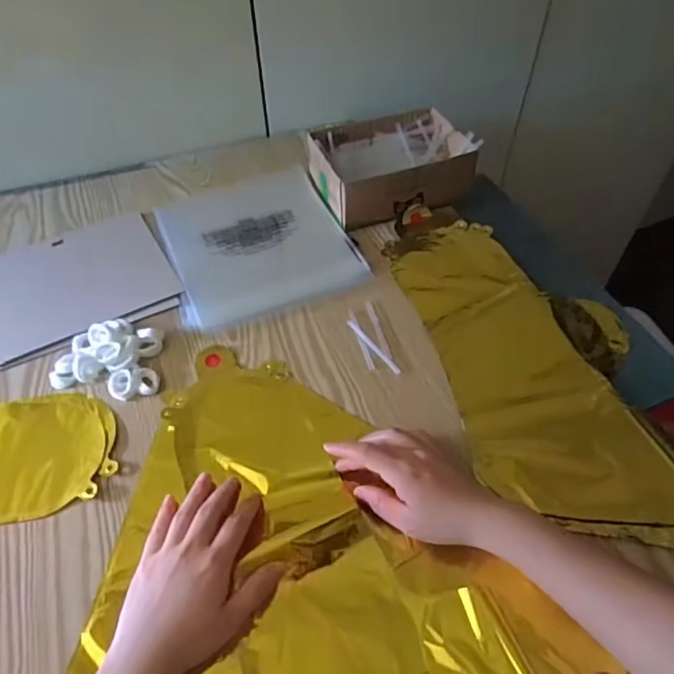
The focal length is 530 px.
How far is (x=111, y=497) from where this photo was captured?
1.480ft

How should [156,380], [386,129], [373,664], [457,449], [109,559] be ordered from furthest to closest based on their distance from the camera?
[386,129] > [156,380] > [457,449] > [109,559] > [373,664]

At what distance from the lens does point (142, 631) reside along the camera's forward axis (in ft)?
1.15

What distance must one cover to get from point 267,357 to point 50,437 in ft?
0.69

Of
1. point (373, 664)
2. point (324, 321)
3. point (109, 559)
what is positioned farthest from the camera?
point (324, 321)

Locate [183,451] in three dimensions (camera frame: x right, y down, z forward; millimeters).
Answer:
(-137, 102, 474)

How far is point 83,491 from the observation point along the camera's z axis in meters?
0.45

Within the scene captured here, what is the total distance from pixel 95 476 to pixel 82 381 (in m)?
0.10

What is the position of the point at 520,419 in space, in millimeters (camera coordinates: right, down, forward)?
(170, 77, 494)

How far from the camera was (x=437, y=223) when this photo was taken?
0.67m

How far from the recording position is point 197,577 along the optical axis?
0.37m

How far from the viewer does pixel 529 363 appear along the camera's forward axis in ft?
1.74

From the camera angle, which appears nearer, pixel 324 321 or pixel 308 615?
pixel 308 615

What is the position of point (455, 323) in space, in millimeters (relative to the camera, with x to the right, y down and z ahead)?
(126, -14, 567)

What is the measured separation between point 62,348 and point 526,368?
478mm

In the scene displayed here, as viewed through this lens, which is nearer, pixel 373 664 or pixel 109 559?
pixel 373 664

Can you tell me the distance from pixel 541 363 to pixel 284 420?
0.26 meters

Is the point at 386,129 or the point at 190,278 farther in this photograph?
the point at 386,129

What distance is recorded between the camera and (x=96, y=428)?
48.9cm

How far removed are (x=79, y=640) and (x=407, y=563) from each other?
0.810ft

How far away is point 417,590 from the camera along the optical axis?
0.40 meters

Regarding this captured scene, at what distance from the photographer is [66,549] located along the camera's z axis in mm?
425

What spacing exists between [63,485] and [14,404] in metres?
0.11
